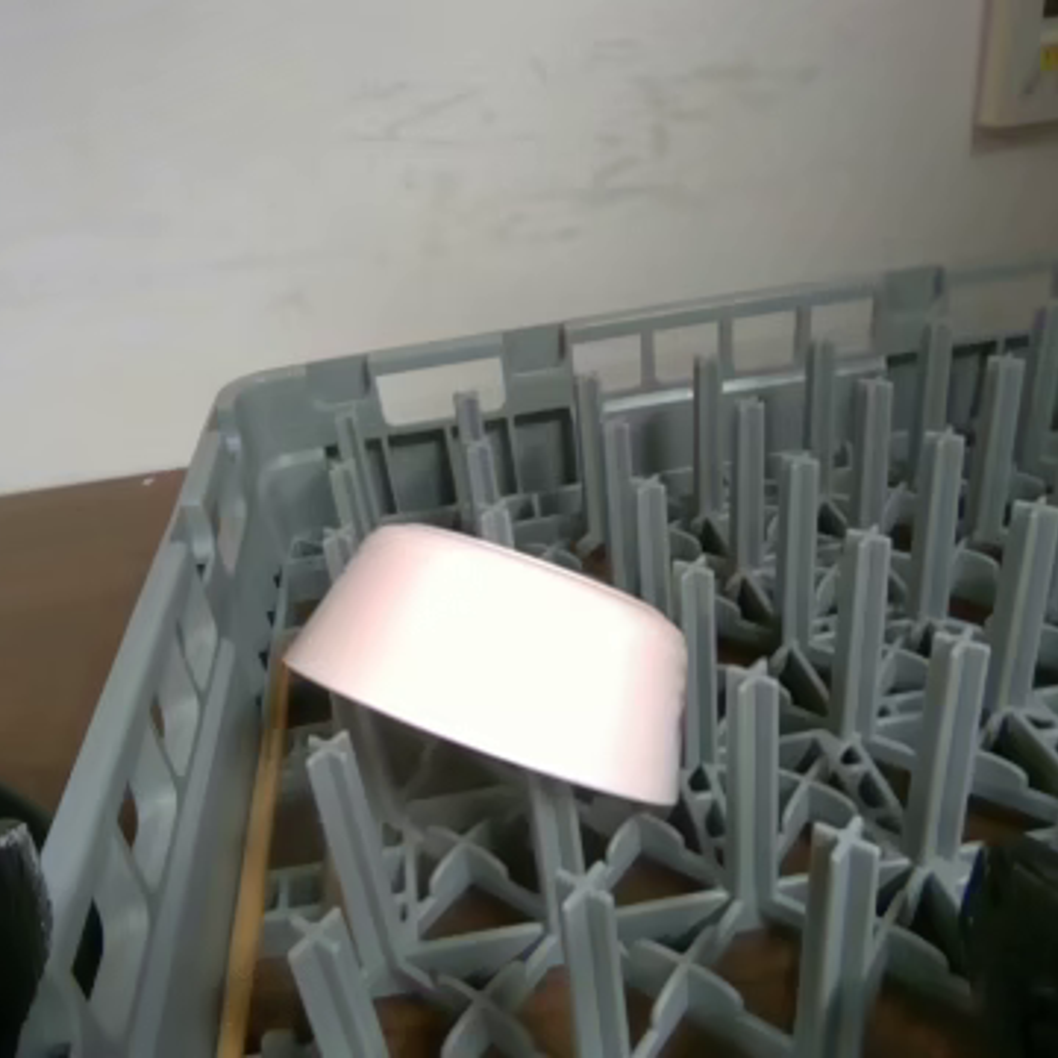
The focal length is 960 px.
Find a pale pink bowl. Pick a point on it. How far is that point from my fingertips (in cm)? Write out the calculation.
Where the fingertips would meet: at (489, 876), depth ~ 9.5 cm
Pale pink bowl: at (483, 645), depth ~ 23.5 cm
Ahead = object depth - fingertip depth = 23.5 - 9.5 = 14.0 cm
Right of the fingertips ~ -0.2 cm
Down from the fingertips ~ -0.5 cm
Distance = sqrt(ahead**2 + right**2 + down**2) = sqrt(14.0**2 + (-0.2)**2 + (-0.5)**2) = 14.0 cm
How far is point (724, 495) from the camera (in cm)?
45.6
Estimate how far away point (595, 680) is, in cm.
23.9
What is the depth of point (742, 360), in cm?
49.2
